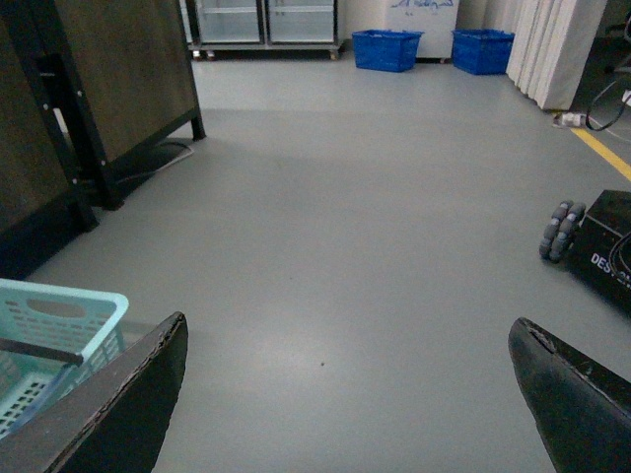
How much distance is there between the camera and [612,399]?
7.0 centimetres

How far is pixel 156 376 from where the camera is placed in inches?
3.20

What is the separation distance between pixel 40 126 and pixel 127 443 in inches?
44.82

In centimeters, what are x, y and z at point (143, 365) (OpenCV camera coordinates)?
(-3.4, 2.5, 7.7)

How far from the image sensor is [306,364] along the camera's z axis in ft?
2.39

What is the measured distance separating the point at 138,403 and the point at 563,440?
0.285ft

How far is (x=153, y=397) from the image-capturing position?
0.267 feet

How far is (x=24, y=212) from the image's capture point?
92.2cm

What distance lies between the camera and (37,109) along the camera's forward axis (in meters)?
0.95

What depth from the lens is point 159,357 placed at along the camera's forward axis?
0.08 m

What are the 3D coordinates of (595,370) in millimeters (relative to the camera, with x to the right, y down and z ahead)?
(56, 26, 78)

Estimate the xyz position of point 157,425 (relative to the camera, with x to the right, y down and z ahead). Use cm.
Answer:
(-3.4, 4.0, 8.4)

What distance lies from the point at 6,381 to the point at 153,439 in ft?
2.53

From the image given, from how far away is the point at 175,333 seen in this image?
0.09 meters

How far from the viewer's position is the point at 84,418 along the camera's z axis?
0.06 metres
